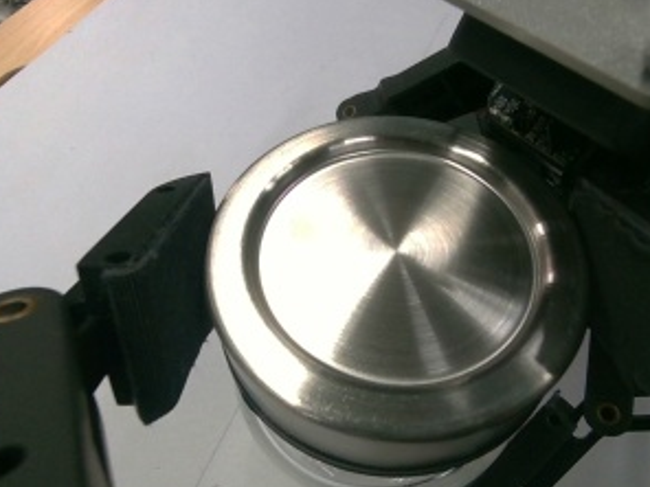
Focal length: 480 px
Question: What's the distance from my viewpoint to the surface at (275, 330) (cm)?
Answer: 8

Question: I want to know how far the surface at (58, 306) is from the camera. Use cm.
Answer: 7

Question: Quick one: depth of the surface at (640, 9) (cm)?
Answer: 7

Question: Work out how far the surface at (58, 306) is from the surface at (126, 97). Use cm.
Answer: 35

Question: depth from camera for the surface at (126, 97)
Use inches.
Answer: 15

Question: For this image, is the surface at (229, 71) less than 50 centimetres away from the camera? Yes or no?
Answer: Yes

